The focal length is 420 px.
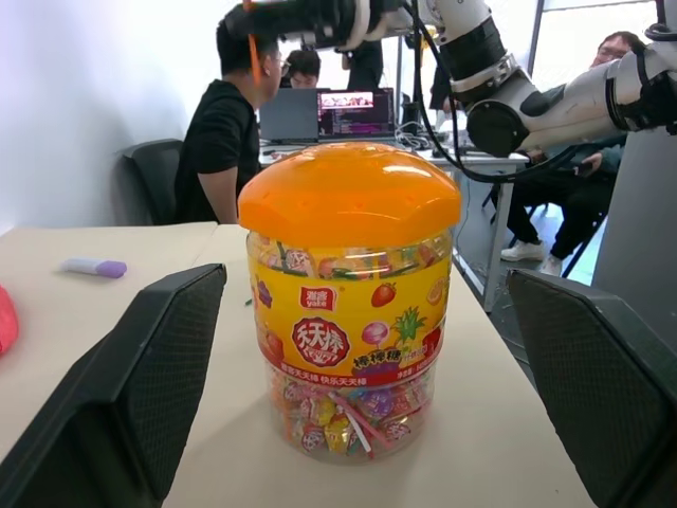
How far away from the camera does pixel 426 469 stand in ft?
0.862

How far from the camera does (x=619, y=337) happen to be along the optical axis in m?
0.065

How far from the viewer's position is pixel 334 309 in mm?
211

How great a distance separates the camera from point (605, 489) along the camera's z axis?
6.7 cm

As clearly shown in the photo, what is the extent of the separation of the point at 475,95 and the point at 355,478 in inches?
13.62

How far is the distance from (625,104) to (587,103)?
0.093 ft

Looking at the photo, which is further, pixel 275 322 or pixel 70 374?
pixel 275 322

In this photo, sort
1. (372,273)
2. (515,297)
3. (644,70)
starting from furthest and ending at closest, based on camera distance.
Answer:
(644,70) > (372,273) > (515,297)

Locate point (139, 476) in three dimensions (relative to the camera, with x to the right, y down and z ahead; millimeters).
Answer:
(-31, 34, 63)

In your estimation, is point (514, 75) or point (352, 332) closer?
point (352, 332)

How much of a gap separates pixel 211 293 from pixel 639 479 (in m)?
0.081

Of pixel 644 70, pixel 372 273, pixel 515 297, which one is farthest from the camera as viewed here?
pixel 644 70

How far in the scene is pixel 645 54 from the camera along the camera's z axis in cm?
32.0

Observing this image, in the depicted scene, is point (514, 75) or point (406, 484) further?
point (514, 75)

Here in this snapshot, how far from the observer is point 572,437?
7.6 cm

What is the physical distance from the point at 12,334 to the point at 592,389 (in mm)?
487

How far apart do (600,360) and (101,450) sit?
7.7 cm

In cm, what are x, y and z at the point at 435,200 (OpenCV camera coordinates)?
(4.6, -2.6, 20.2)

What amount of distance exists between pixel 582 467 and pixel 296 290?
15.5 centimetres

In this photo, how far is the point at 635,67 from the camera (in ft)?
1.075

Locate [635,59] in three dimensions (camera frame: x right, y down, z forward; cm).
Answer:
(23.4, -15.4, 32.9)

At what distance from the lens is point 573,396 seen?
0.246ft

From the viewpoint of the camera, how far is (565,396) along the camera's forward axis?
0.078m
